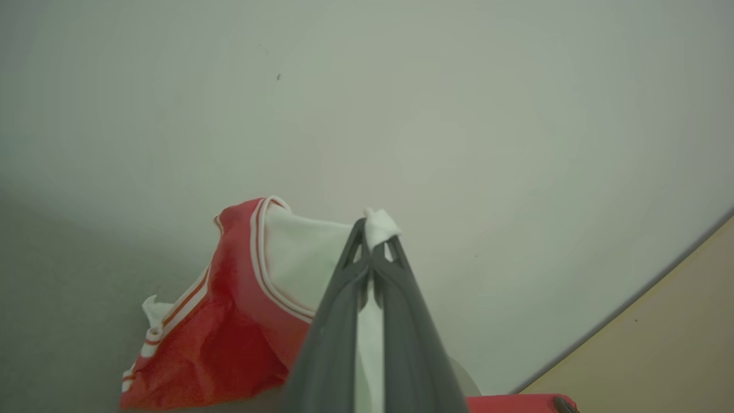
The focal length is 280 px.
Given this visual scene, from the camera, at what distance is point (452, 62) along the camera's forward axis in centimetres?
42.6

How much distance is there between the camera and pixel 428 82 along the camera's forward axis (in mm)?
438

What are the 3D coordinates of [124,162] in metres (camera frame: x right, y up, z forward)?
(-0.362, 0.085, 0.400)

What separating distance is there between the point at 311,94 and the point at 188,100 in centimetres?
17.5

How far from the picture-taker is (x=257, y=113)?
423 mm

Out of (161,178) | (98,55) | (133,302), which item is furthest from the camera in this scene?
(161,178)

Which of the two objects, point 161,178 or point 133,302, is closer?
point 133,302

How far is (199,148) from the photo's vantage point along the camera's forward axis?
0.422 m

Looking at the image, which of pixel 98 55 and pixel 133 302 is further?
pixel 98 55

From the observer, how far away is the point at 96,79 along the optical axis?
34.7cm

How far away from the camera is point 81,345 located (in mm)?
206

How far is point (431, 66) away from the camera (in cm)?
42.7

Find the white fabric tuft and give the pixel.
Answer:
(380, 223)

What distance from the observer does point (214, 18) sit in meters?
0.356

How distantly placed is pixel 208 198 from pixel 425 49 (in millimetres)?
418

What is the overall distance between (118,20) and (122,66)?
0.176 feet

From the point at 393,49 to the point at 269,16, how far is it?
0.180 m

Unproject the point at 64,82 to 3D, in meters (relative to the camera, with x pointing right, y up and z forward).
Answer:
(-0.397, 0.179, 0.337)
